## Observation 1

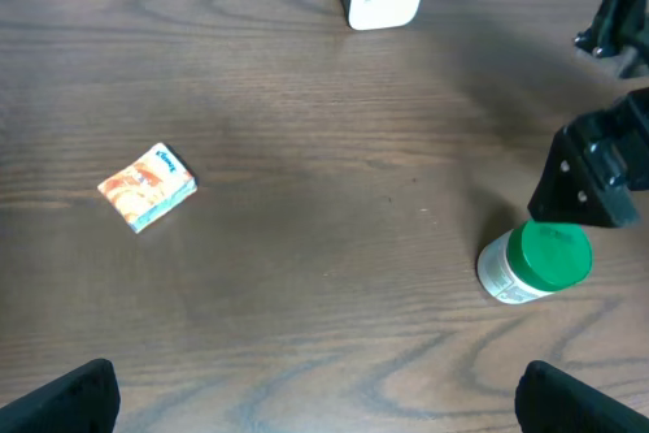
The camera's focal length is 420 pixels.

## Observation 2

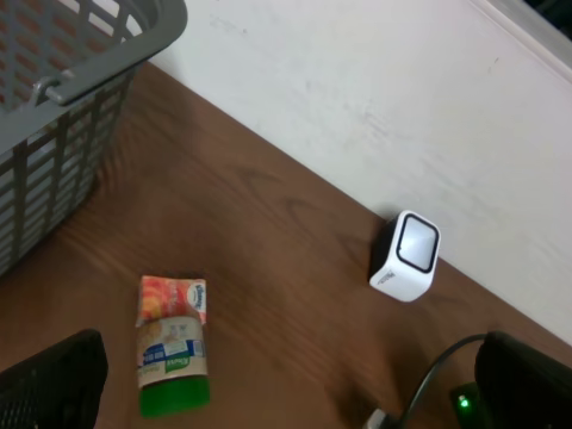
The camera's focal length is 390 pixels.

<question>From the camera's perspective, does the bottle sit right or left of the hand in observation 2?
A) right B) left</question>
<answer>B)</answer>
